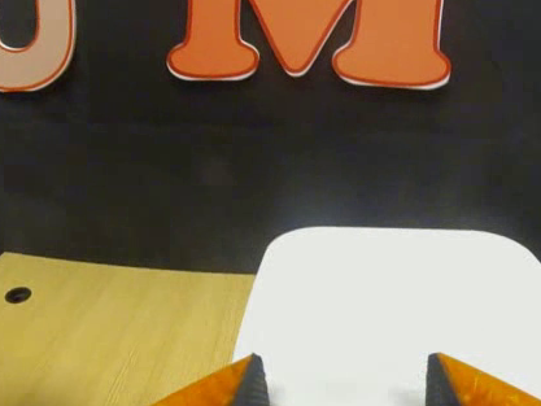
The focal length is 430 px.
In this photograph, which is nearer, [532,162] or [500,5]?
[500,5]

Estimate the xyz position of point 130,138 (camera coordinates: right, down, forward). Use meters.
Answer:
(-0.203, -0.101, 0.564)

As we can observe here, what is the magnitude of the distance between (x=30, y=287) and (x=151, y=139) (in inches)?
15.77

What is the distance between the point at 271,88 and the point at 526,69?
0.330 meters

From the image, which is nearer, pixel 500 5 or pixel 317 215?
pixel 500 5

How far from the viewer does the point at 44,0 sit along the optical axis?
1.462 feet

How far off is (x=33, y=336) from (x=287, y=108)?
1.782ft

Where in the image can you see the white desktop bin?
[414, 318]

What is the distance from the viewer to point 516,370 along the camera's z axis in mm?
161

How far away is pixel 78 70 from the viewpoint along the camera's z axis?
507 mm

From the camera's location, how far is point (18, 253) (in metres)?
0.755

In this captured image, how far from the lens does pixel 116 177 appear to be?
609 mm

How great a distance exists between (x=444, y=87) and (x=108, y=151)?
478mm

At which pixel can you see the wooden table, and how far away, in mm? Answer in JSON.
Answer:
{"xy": [77, 357], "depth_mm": 510}

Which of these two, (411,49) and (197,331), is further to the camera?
(197,331)

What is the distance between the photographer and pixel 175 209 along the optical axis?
2.079 feet

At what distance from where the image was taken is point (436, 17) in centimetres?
40.5

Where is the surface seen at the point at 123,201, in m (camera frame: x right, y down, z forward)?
(-0.236, -0.001, 0.637)

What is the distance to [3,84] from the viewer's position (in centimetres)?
53.0
